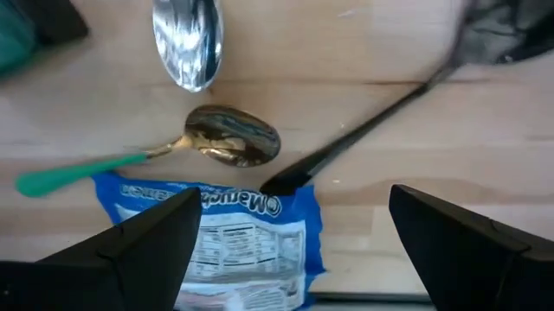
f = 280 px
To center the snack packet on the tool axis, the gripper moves 2.4 cm left and 7.4 cm down.
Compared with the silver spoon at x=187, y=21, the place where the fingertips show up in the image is lower.
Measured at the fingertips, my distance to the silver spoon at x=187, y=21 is 9.1 cm.
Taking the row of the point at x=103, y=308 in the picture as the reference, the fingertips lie above it.
